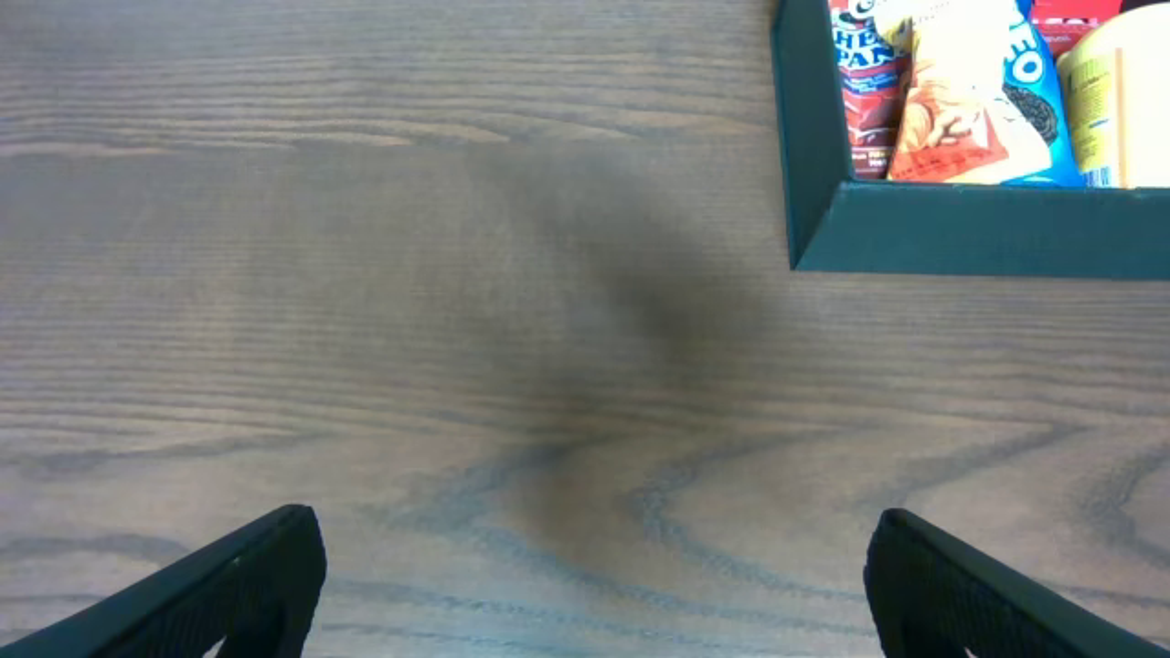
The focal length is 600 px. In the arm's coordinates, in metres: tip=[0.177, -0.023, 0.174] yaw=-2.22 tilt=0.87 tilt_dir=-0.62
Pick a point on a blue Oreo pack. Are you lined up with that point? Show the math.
Blue Oreo pack: at (1030, 66)
Going straight down, the gripper lands at: (602, 571)
Gap right in the image ≈ 0.200 m
Gap up in the image ≈ 0.215 m
Image right, in the arm's axes = (cos(yaw), sin(yaw)) = (cos(-2.22), sin(-2.22)) = (-0.605, -0.797)
Image up, in the arm's axes = (-sin(yaw), cos(yaw)) = (0.797, -0.605)
Move = gap right × image right + gap up × image up = 0.200 × (-0.605, -0.797) + 0.215 × (0.797, -0.605) = (0.050, -0.289) m
New position = tip + move = (0.177, -0.023) + (0.050, -0.289) = (0.227, -0.312) m
Distance to move = √(0.050² + (-0.289)²) = 0.293 m
Lined up (within 0.02 m)? 0.293 ≥ 0.02, so no
